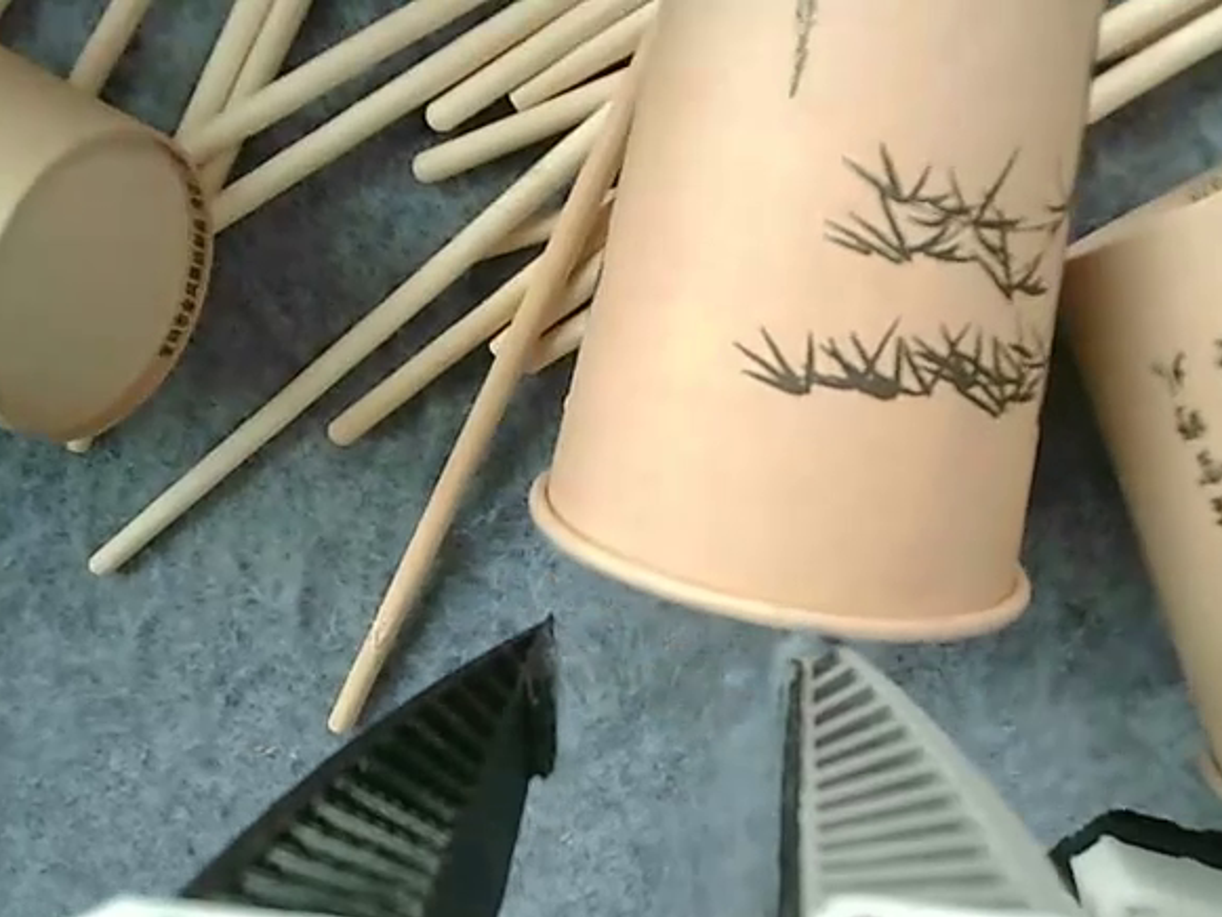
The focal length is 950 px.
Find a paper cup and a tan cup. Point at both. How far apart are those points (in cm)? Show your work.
Paper cup: pixel (1159, 299), depth ≈ 12.4 cm
Tan cup: pixel (62, 236), depth ≈ 14.0 cm
Gap across the image ≈ 15.2 cm
Depth gap = 14.0 - 12.4 = 1.6 cm
Straight-line distance = √(gap across the image² + depth gap²) = √(15.2² + 1.6²) = 15.3 cm
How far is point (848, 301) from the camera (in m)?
0.112
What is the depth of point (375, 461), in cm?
19.8
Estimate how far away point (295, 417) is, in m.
0.198
